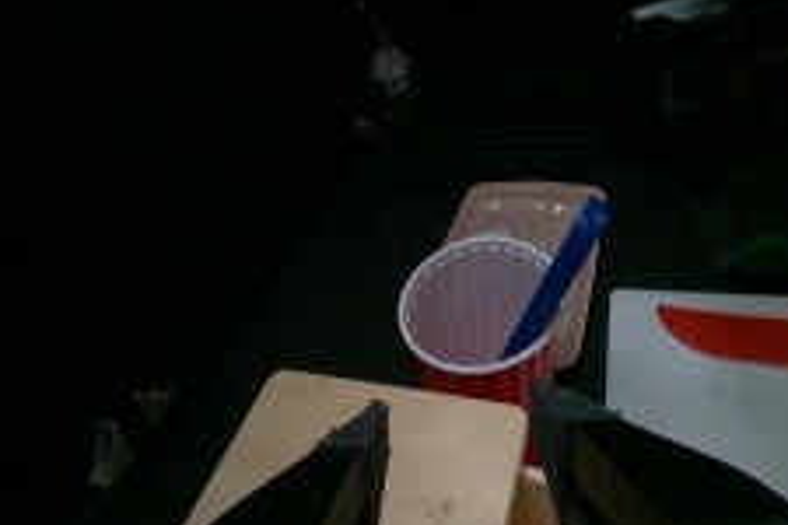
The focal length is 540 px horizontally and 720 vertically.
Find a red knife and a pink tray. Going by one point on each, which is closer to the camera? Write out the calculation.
Red knife: at (723, 337), depth ≈ 38.2 cm
Pink tray: at (541, 215), depth ≈ 51.8 cm
Depths: 38.2 < 51.8
Closer to the camera: red knife
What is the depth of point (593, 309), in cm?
42.7
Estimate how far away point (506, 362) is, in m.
0.270
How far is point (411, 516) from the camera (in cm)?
22.2
